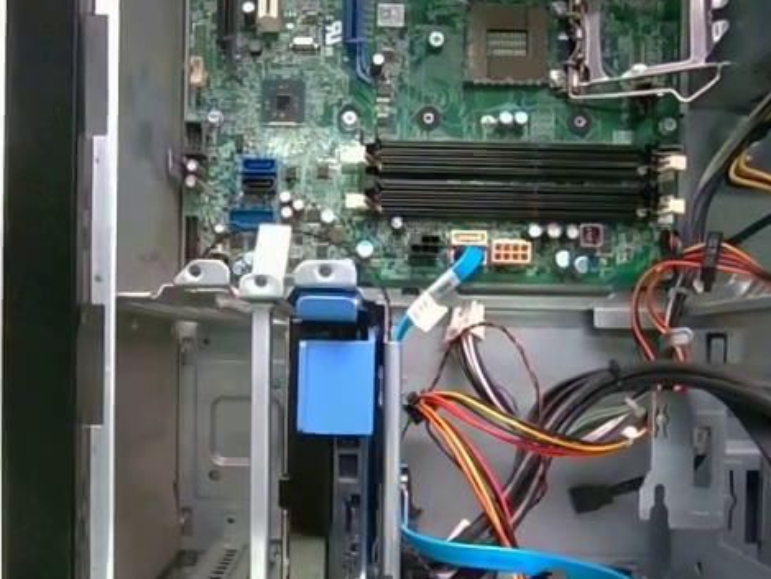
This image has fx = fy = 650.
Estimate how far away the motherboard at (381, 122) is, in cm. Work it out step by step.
Actual span ≈ 24.8 cm
Edge pixels: (186, 122), (679, 122)
Span in the image = 679 - 186 = 493 px
Distance = focal length · actual span / span in the image = 650 · 24.8 / 493 = 32.7 cm
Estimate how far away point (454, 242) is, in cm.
32.1
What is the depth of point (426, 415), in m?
0.295
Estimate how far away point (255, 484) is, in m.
0.190
